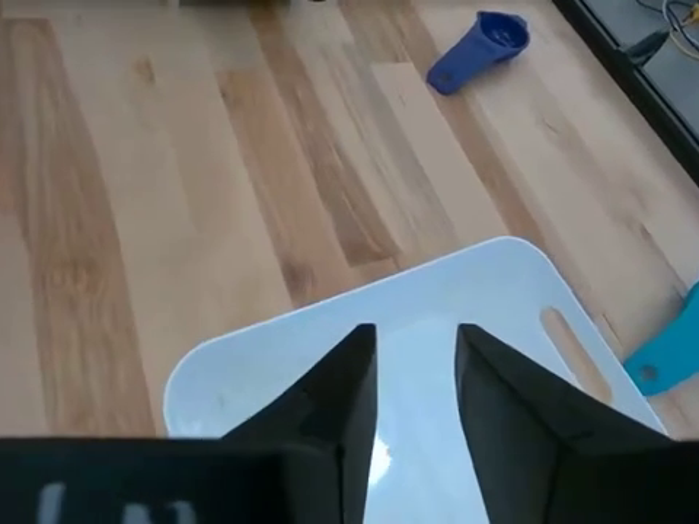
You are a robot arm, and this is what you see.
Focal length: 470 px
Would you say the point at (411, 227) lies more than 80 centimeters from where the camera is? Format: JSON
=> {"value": false}
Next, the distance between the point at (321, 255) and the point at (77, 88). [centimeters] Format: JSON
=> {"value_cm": 20.9}
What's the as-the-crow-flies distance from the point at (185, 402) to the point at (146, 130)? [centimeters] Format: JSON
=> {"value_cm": 21.9}
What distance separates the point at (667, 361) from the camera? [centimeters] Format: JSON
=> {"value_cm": 30.6}
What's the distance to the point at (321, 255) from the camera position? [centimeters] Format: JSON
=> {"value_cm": 31.1}
